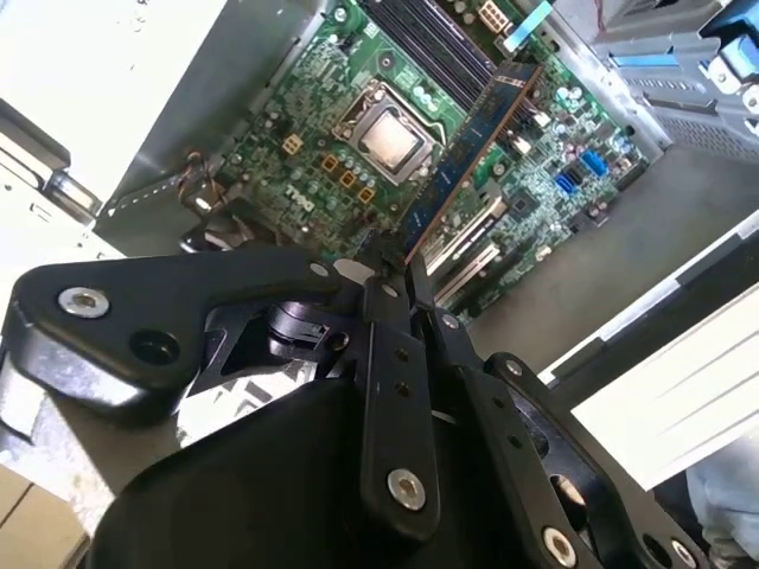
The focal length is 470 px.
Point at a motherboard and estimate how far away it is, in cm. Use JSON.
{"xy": [333, 160], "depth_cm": 36.0}
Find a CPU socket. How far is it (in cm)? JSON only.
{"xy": [381, 125], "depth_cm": 34.7}
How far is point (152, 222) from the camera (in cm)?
28.2
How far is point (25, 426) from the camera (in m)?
0.070
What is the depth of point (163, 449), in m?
0.066
